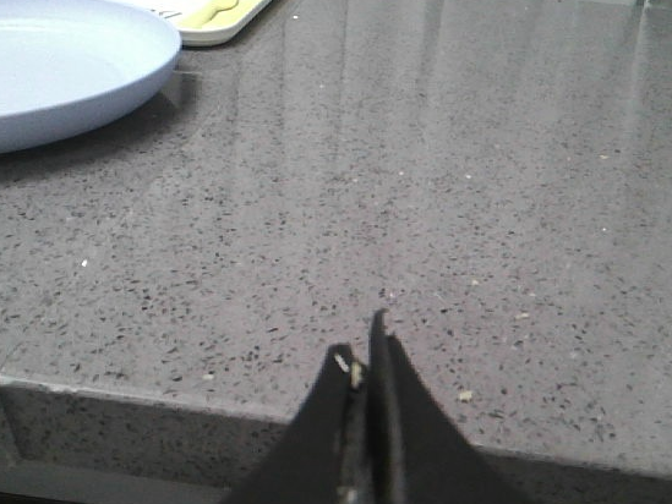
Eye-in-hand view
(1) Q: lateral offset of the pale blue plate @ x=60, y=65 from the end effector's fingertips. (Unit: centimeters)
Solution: 19.0 cm left, roughly.
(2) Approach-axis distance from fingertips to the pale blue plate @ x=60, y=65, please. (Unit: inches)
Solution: About 11.5 in.
